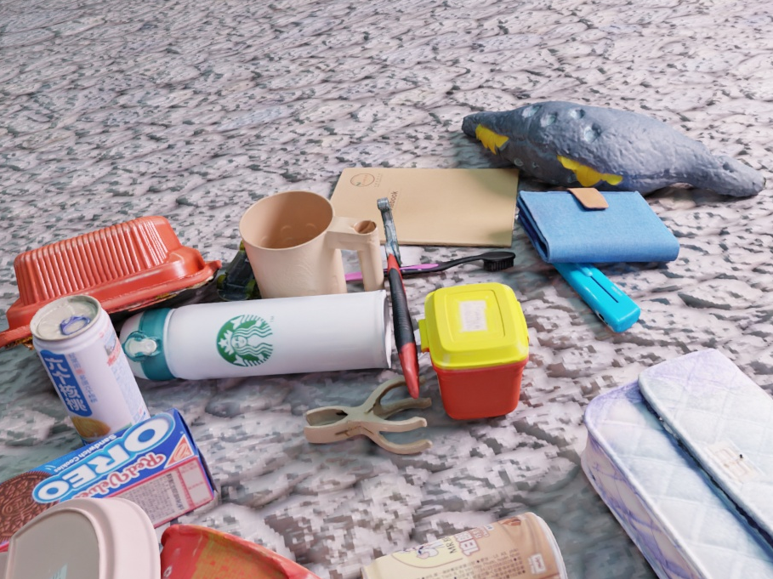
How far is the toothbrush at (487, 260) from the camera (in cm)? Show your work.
Edges: (347, 282), (515, 257)
Real size across the view: about 16.5 cm
Size in the image = sqrt((515 - 347)^2 + (282 - 257)^2) = 170 px
Focal length: about 780 px
Distance = focal length * real size / size in the image = 780 * 16.5 / 170 = 75.7 cm
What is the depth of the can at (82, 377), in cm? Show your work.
Edges: (57, 298), (113, 433)
Real size across the view: about 11.0 cm
Size in the image = sqrt((113 - 57)^2 + (433 - 298)^2) = 146 px
Distance = focal length * real size / size in the image = 780 * 11.0 / 146 = 58.8 cm
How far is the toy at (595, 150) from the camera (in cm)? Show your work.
Edges: (468, 137), (744, 163)
Real size across the view: about 30.3 cm
Size in the image = sqrt((744 - 468)^2 + (163 - 137)^2) = 277 px
Distance = focal length * real size / size in the image = 780 * 30.3 / 277 = 85.3 cm
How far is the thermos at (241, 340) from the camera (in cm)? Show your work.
Edges: (122, 347), (393, 328)
Real size across the view: about 22.9 cm
Size in the image = sqrt((393 - 122)^2 + (347 - 328)^2) = 272 px
Distance = focal length * real size / size in the image = 780 * 22.9 / 272 = 65.7 cm
